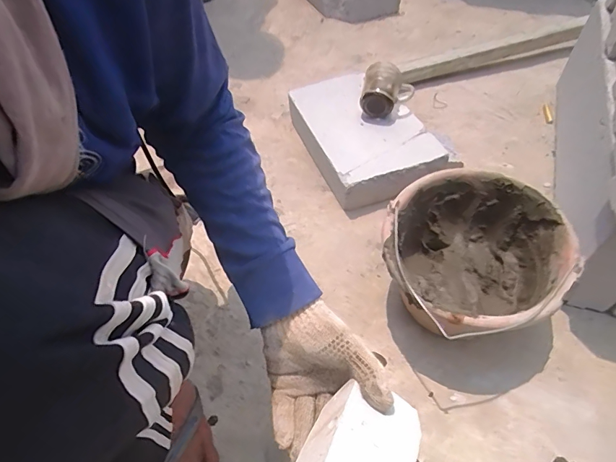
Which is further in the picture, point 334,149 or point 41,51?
point 334,149

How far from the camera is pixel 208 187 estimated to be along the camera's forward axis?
1.390 ft

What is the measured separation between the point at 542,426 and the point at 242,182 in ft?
1.643

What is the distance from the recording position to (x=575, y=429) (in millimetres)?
538

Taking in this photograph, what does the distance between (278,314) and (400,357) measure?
0.271 m

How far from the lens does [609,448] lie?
1.708 feet

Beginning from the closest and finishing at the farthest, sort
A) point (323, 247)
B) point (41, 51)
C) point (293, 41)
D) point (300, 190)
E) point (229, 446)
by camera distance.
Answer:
1. point (41, 51)
2. point (229, 446)
3. point (323, 247)
4. point (300, 190)
5. point (293, 41)

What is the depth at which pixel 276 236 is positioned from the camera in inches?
16.91

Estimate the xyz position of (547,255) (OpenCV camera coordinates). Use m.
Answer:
(0.328, 0.034, 0.560)

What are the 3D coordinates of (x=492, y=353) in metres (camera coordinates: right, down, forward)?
(0.266, 0.176, 0.590)

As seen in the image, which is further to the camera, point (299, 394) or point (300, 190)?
point (300, 190)

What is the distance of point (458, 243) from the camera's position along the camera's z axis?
650 millimetres

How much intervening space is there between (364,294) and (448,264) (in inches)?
5.50

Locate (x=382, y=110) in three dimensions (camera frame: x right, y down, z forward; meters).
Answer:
(0.139, -0.226, 0.770)

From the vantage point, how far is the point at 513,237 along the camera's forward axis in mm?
610

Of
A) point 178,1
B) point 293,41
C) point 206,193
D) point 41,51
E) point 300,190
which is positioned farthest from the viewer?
point 293,41

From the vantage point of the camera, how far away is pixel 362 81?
2.867ft

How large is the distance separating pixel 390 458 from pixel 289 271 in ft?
0.620

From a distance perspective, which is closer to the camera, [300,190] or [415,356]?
[415,356]

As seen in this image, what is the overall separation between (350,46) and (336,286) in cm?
69.5

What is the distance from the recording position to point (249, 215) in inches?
16.69

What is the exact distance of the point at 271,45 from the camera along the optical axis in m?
1.093

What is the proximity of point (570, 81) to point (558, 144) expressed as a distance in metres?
0.121
